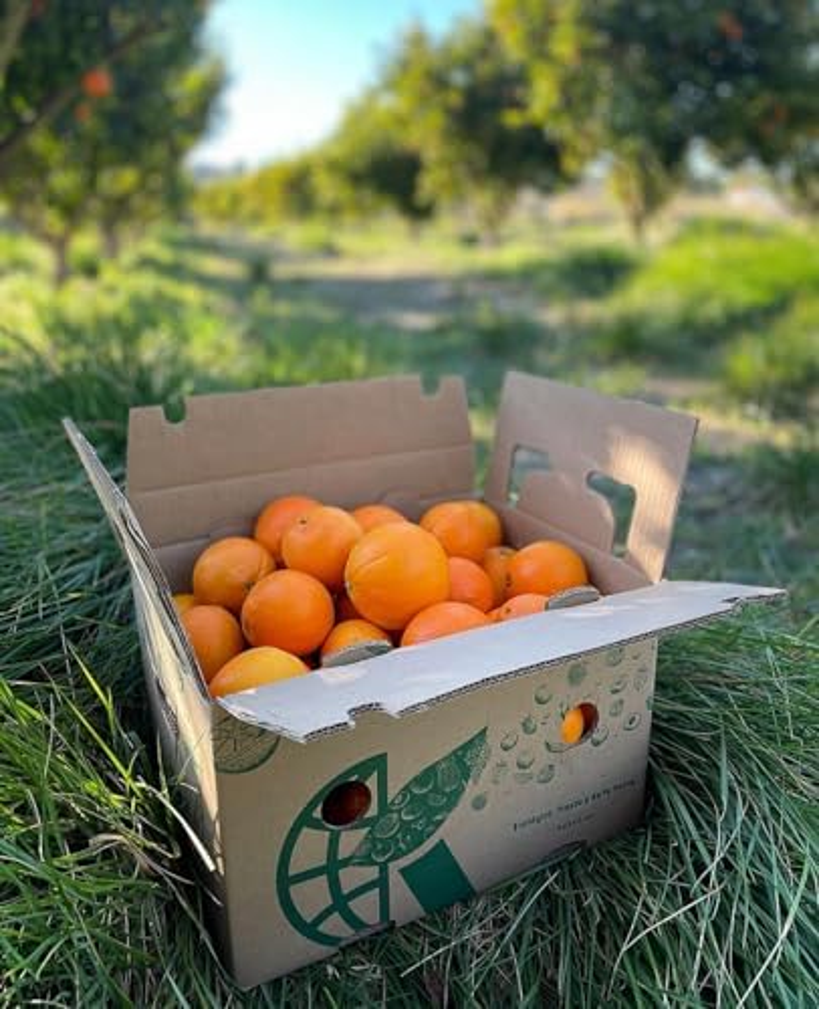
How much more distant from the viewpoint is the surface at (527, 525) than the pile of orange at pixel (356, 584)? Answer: Roughly 8.3 inches.
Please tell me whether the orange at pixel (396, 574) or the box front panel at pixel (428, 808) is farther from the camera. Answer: The orange is the more distant one.
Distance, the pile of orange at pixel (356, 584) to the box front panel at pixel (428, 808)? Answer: About 8.3 inches.
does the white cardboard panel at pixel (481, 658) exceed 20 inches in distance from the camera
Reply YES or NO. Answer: YES
